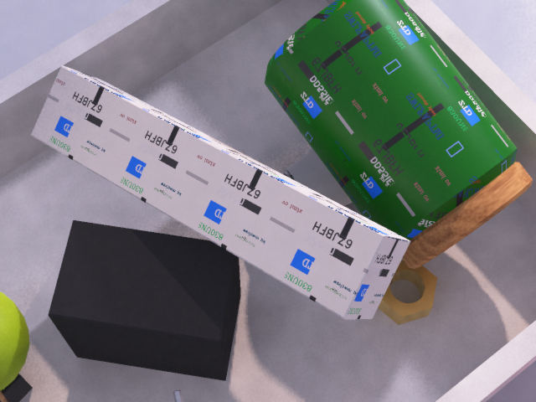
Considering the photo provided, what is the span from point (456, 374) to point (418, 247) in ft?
0.32

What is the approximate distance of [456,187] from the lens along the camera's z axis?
1.547ft

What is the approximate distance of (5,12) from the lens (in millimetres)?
645

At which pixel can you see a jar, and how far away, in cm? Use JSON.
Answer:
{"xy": [396, 124], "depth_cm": 47.5}

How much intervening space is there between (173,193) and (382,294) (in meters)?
0.11

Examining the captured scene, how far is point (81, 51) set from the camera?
0.55 metres

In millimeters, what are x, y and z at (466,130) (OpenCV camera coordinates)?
(101, -36, 479)

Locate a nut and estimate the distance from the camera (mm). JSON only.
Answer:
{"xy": [417, 307], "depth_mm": 541}

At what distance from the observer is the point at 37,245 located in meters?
0.57

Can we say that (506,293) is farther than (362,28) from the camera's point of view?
Yes

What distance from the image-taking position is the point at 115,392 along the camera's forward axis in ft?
1.76

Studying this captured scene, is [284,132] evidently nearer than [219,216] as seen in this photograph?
No

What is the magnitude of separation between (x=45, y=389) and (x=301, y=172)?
0.631 feet

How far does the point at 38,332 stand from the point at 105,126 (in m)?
0.14

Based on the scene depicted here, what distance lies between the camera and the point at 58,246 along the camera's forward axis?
0.57 m

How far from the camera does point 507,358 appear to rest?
0.47m

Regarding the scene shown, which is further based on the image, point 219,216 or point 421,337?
point 421,337

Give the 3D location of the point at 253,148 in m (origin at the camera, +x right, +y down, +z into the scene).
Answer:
(-0.009, -0.033, 0.601)

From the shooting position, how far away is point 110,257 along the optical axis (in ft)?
1.58
